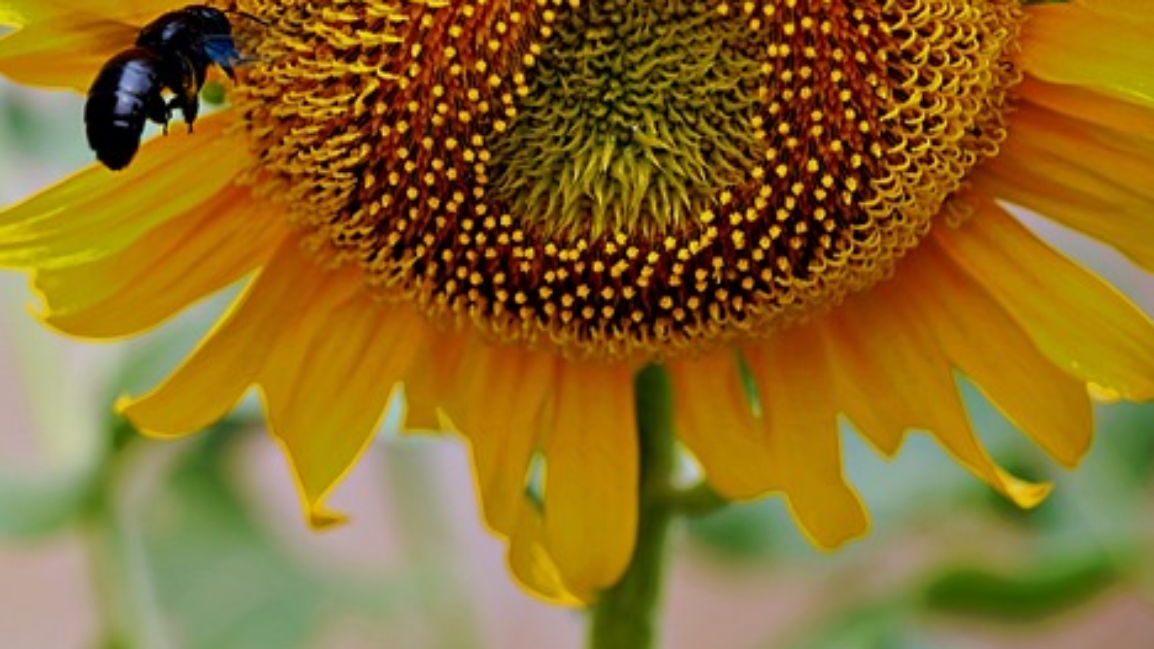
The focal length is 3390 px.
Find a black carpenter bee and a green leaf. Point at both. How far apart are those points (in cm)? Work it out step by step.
Black carpenter bee: at (156, 80), depth ≈ 51.1 cm
Green leaf: at (1022, 588), depth ≈ 69.6 cm
Difference in the image plane ≈ 19.6 cm
Depth difference = 69.6 − 51.1 = 18.5 cm
Straight-line distance = √(difference in the image plane² + depth difference²) = √(19.6² + 18.5²) = 27.0 cm
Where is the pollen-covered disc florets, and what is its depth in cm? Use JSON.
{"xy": [615, 23], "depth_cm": 52.1}
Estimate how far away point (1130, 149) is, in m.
0.53
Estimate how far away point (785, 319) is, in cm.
54.2
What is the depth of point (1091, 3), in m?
0.51
